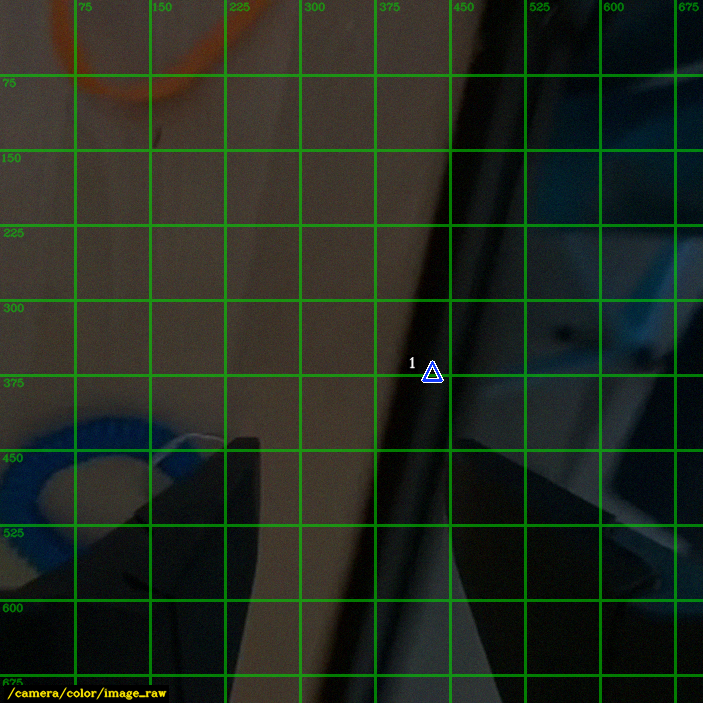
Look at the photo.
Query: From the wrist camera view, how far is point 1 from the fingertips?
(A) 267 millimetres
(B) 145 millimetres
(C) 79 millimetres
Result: C
